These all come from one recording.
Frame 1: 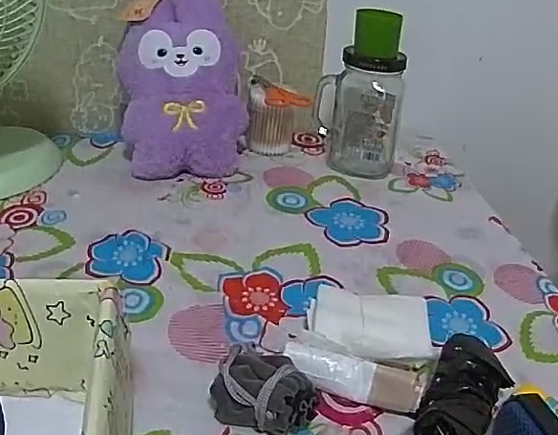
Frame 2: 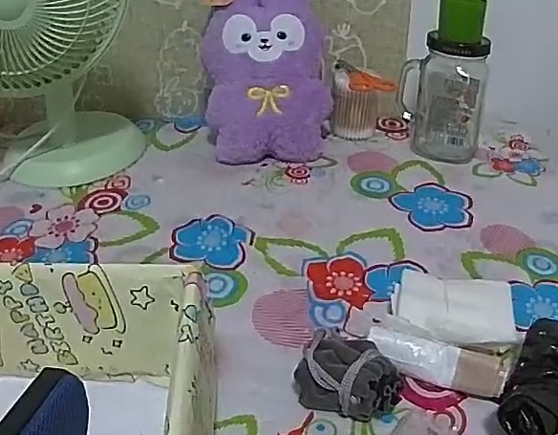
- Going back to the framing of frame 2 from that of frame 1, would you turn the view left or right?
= left
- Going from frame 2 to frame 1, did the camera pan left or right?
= right
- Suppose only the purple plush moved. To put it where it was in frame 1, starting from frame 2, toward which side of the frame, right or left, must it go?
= left
